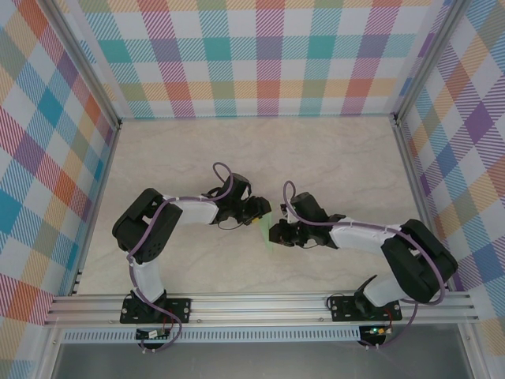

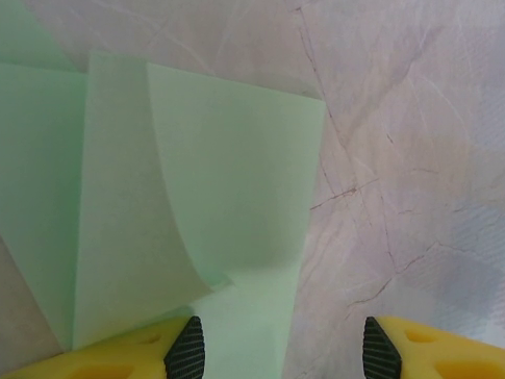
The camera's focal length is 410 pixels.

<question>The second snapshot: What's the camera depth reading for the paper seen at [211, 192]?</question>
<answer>9.0 centimeters</answer>
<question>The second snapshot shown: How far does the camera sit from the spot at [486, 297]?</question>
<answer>27.6 centimeters</answer>
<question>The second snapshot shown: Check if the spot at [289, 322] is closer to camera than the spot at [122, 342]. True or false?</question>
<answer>false</answer>
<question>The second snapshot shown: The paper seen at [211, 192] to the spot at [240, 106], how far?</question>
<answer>1.9 centimeters</answer>
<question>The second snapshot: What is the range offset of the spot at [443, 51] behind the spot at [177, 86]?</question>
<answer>6.8 centimeters</answer>
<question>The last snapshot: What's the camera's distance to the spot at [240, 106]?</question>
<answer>8.9 centimeters</answer>
